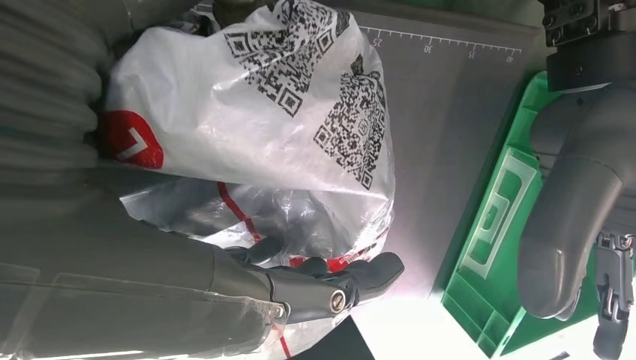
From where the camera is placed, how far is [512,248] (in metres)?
0.471

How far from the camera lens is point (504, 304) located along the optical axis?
1.544 ft

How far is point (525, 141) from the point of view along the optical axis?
1.291ft

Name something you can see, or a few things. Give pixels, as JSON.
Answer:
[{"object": "crumpled bag", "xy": [300, 127]}]

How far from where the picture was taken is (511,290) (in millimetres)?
467

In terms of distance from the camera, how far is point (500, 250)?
0.483 meters
